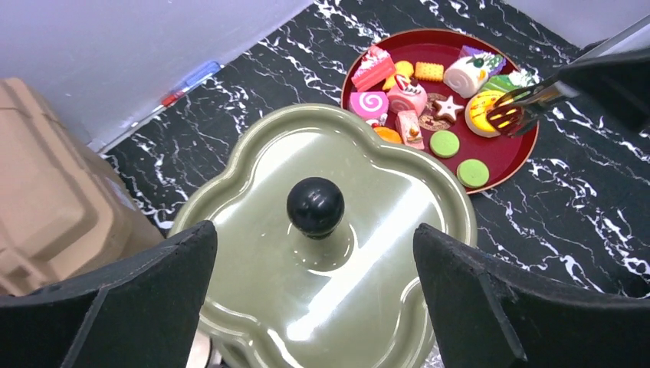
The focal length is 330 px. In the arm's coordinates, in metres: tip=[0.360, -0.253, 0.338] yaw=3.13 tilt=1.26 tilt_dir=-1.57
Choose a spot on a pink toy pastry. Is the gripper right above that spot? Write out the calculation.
Pink toy pastry: at (375, 69)
Spot straight below the gripper: (314, 232)
Offset right in the image: about 0.086 m
Offset up in the image: about 0.330 m
Image right, in the arm's axes = (cos(yaw), sin(yaw)) = (cos(3.13), sin(3.13)) = (-1.000, 0.012)
Image up, in the arm's axes = (-sin(yaw), cos(yaw)) = (-0.012, -1.000)
Move = offset right * image right + offset up * image up = 0.086 * (-1.000, 0.012) + 0.330 * (-0.012, -1.000) = (-0.090, -0.329) m
Goal = tip + move = (0.360, -0.253) + (-0.090, -0.329) = (0.270, -0.582) m
Distance to move = sqrt((-0.090)^2 + (-0.329)^2) = 0.341 m
Lined up (within 0.02 m)? 0.341 >= 0.02, so no
